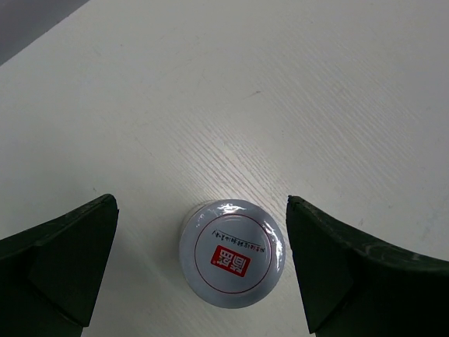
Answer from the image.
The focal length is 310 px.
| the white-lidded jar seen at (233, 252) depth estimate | 0.17 m. |
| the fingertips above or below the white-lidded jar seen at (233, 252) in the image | Above. |
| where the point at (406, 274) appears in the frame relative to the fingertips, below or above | Below. |
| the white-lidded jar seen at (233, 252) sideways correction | 0.02 m to the right. |
